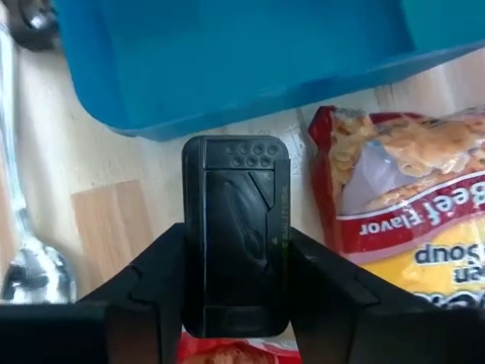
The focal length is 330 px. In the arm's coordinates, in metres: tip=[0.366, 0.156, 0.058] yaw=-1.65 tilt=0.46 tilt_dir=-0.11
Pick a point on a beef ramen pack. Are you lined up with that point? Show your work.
Beef ramen pack: pixel (420, 176)
Going straight down, the gripper lands at: (235, 239)
Gap right in the picture ≈ 0.081 m
Gap up in the picture ≈ 0.025 m
Picture right, in the arm's axes = (cos(yaw), sin(yaw)) = (cos(-1.65), sin(-1.65)) = (-0.079, -0.997)
Picture up, in the arm's axes = (-sin(yaw), cos(yaw)) = (0.997, -0.079)
Move = gap right · picture right + gap up · picture up = 0.081 · (-0.079, -0.997) + 0.025 · (0.997, -0.079) = (0.019, -0.083) m
Target = tip + move = (0.366, 0.156) + (0.019, -0.083) = (0.385, 0.073) m
Length of the move = √(0.019² + (-0.083)²) = 0.085 m
Lined up (within 0.02 m)? 0.085 ≥ 0.02, so no
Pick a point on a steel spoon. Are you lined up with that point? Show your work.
Steel spoon: pixel (38, 282)
Going straight down, the gripper lands at: (235, 239)
Gap right in the picture ≈ -0.089 m
Gap up in the picture ≈ -0.024 m
Picture right, in the arm's axes = (cos(yaw), sin(yaw)) = (cos(-1.65), sin(-1.65)) = (-0.079, -0.997)
Picture up, in the arm's axes = (-sin(yaw), cos(yaw)) = (0.997, -0.079)
Move = gap right · picture right + gap up · picture up = -0.089 · (-0.079, -0.997) + (-0.024) · (0.997, -0.079) = (-0.017, 0.091) m
Target = tip + move = (0.366, 0.156) + (-0.017, 0.091) = (0.349, 0.247) m
Length of the move = √((-0.017)² + 0.091²) = 0.093 m
Lined up (within 0.02 m)? 0.093 ≥ 0.02, so no
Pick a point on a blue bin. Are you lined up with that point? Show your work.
Blue bin: pixel (187, 66)
Going straight down, the gripper lands at: (235, 239)
Gap right in the picture ≈ -0.018 m
Gap up in the picture ≈ 0.090 m
Picture right, in the arm's axes = (cos(yaw), sin(yaw)) = (cos(-1.65), sin(-1.65)) = (-0.079, -0.997)
Picture up, in the arm's axes = (-sin(yaw), cos(yaw)) = (0.997, -0.079)
Move = gap right · picture right + gap up · picture up = -0.018 · (-0.079, -0.997) + 0.090 · (0.997, -0.079) = (0.091, 0.011) m
Target = tip + move = (0.366, 0.156) + (0.091, 0.011) = (0.457, 0.167) m
Length of the move = √(0.091² + 0.011²) = 0.092 m
Lined up (within 0.02 m)? 0.092 ≥ 0.02, so no
